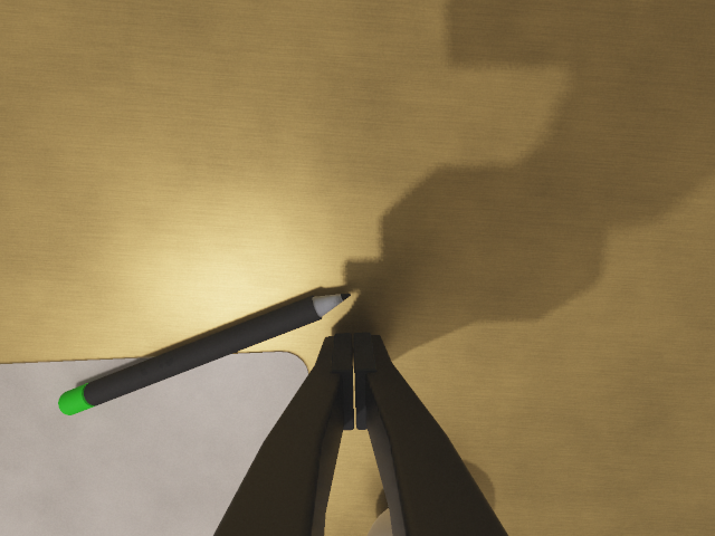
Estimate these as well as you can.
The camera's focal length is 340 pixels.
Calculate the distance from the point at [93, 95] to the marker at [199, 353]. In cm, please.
11.2 cm.
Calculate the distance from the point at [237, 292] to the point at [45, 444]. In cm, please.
12.6 cm.
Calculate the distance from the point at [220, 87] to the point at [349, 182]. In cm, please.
6.3 cm.
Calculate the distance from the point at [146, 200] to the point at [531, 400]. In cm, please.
19.8 cm.
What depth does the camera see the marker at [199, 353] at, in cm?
14.6 cm.
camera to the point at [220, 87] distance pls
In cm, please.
13.5 cm.
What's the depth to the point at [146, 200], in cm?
14.4 cm.
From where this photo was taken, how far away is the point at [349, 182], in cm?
14.3 cm.
